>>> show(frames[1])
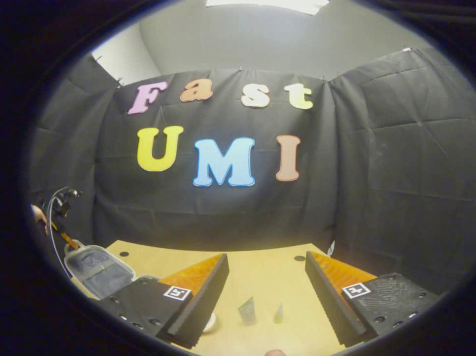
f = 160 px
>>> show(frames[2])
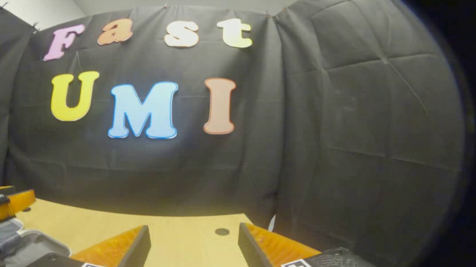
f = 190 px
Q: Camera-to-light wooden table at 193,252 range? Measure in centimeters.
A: It's roughly 42 cm from the lens.
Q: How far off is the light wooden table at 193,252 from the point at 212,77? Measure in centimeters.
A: About 80 cm, straight-line.
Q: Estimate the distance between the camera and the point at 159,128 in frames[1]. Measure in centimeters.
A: I'd estimate 83 cm.
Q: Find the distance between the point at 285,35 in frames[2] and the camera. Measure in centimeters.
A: 87 cm.
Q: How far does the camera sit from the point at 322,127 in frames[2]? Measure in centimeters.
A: The point at 322,127 in frames[2] sits about 67 cm away.
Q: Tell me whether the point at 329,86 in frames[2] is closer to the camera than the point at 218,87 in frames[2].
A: Yes.
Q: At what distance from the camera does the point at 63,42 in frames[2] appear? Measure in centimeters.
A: The camera is 55 cm from the point at 63,42 in frames[2].
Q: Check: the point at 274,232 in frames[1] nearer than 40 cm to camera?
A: No.
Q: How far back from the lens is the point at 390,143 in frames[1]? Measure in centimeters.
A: Estimated at 46 cm.
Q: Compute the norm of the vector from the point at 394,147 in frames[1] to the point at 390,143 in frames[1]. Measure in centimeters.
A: 3 cm
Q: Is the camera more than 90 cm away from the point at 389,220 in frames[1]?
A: No.
